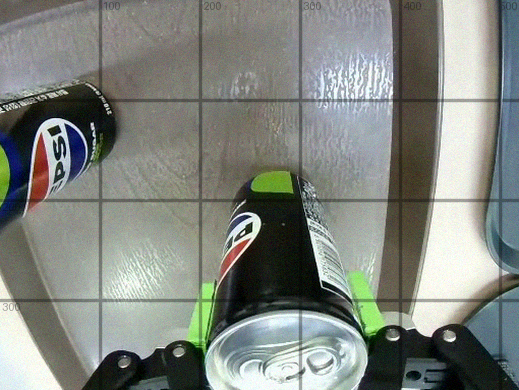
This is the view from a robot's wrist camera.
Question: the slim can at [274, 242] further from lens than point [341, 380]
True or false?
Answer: true

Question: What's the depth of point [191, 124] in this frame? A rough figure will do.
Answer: 196mm

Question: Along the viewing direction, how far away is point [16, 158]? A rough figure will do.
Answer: 108mm

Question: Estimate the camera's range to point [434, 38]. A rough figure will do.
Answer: 151mm

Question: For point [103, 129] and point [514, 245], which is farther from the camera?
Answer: point [514, 245]

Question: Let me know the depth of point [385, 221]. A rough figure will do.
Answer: 216mm

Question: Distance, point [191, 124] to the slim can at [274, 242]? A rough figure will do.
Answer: 96mm

